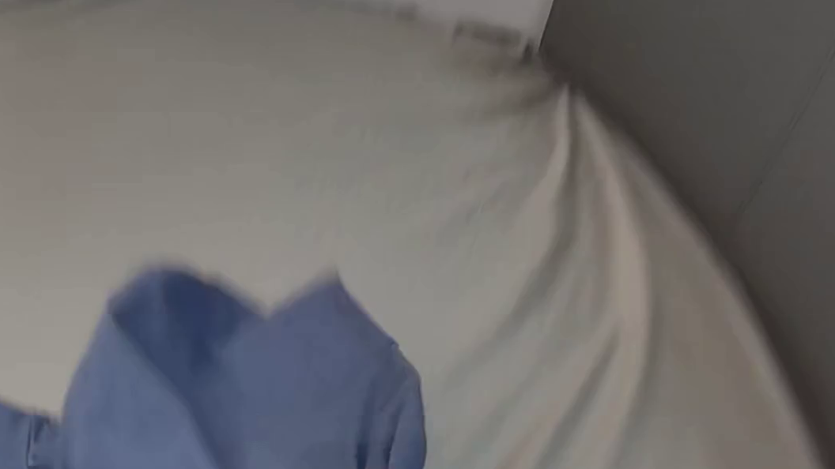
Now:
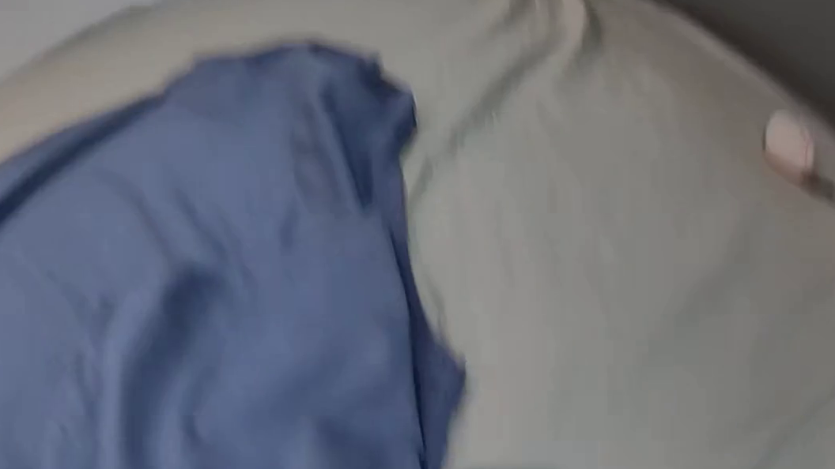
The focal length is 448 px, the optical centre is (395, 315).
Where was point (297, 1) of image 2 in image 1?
[264, 77]
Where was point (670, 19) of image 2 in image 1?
[731, 301]
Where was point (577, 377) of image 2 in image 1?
out of view
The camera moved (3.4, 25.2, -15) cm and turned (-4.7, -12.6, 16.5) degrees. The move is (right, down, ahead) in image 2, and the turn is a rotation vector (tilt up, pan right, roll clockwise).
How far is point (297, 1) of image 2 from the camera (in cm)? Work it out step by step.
In image 1: (264, 77)
Lens distortion: too large to triangulate
Depth ≈ 62.0 cm
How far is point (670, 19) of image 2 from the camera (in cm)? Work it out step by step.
In image 1: (731, 301)
Lens distortion: too large to triangulate
Depth ≈ 45.2 cm
